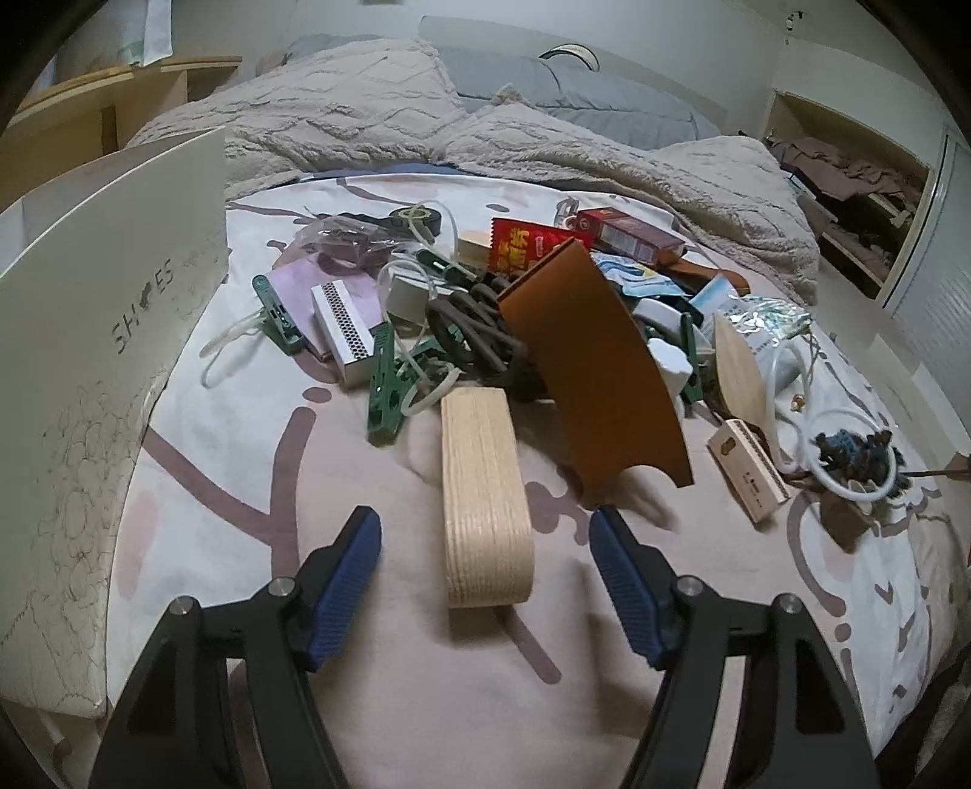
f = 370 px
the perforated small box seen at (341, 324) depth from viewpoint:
17.2 cm
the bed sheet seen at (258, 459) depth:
13.6 cm
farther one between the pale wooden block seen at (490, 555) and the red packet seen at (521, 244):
the red packet
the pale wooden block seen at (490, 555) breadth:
2.4 cm
